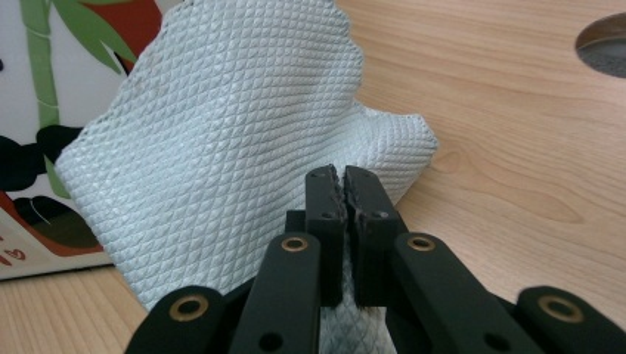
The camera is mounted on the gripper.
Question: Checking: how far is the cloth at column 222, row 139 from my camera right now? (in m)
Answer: 0.089 m

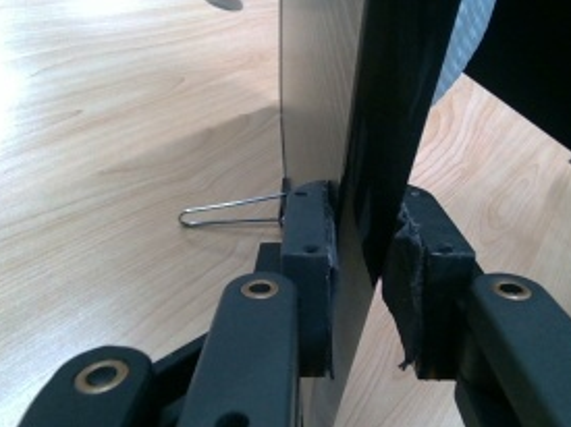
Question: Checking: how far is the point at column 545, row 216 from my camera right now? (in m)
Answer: 0.453 m

